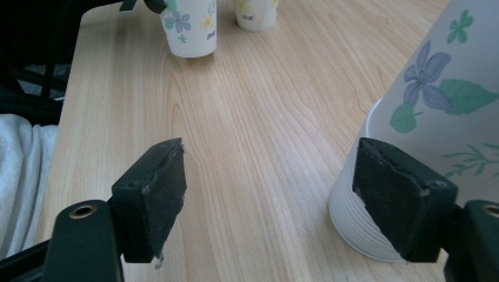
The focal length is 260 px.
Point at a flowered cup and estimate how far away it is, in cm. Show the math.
Pixel: (187, 18)
Edges: (164, 28), (215, 28)
Span in pixels = 215 - 164 = 51 px
Real span ~ 5.4 cm
Depth = focal length * real span / span in pixels = 260 * 5.4 / 51 = 27.5 cm
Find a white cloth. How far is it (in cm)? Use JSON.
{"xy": [26, 140], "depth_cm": 24.8}
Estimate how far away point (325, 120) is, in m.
0.246
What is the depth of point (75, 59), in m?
0.334
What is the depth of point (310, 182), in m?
0.211
